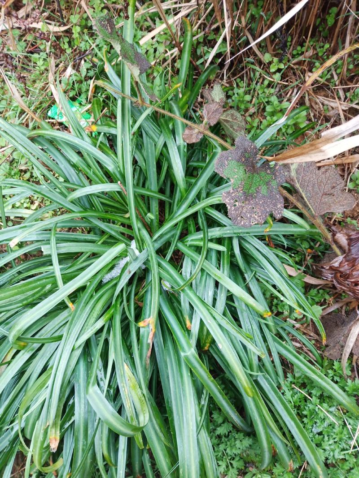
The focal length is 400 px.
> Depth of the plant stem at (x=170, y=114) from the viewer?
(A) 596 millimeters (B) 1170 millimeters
(A)
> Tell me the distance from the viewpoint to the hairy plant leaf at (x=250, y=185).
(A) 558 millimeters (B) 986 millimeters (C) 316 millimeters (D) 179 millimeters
(A)
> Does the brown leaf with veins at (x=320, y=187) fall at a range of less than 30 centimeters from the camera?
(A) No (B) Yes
(A)
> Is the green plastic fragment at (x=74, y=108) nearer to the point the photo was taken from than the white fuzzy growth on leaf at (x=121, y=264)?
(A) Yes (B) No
(B)
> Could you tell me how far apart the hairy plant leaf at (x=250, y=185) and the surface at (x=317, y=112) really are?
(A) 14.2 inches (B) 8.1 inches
(A)
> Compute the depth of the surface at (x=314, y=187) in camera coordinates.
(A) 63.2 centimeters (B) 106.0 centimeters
(A)
